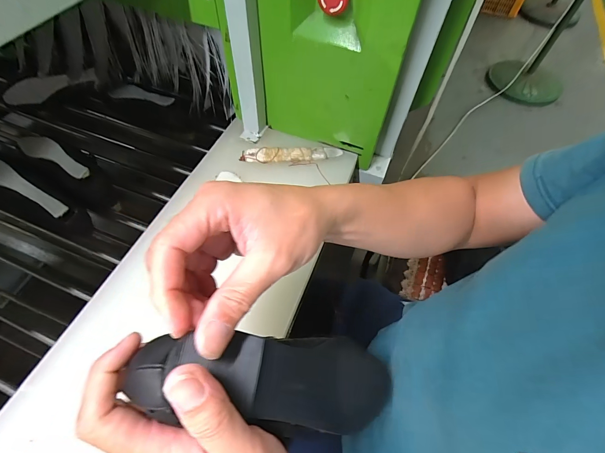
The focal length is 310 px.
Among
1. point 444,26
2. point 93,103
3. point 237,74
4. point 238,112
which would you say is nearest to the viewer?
point 444,26

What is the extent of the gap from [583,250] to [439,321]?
124mm

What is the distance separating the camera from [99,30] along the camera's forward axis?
541 millimetres

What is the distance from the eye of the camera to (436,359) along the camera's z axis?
275 millimetres

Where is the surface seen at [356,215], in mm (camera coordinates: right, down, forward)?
(46, -9, 261)

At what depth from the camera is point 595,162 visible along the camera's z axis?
0.25 meters

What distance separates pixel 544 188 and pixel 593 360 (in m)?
0.16

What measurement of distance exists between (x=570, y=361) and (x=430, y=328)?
0.399 ft

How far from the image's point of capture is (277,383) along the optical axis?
216 mm

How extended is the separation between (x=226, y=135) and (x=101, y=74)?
27.4cm

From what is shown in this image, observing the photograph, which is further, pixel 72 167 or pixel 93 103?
pixel 93 103

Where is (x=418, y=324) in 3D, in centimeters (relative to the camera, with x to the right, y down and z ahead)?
(12.0, 10.2, 32.1)

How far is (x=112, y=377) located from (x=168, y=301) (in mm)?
56

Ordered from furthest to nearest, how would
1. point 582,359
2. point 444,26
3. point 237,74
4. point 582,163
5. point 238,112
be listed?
1. point 238,112
2. point 237,74
3. point 444,26
4. point 582,163
5. point 582,359

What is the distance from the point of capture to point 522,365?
20.4 centimetres

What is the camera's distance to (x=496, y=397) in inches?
8.17

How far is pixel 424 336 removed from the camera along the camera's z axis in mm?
304

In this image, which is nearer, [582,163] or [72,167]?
[582,163]

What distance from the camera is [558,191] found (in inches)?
10.50

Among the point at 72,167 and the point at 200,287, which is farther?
the point at 72,167

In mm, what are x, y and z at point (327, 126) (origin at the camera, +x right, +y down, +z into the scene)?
(53, -213, 661)

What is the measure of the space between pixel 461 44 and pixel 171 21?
1.482ft

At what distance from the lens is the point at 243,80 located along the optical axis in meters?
0.47
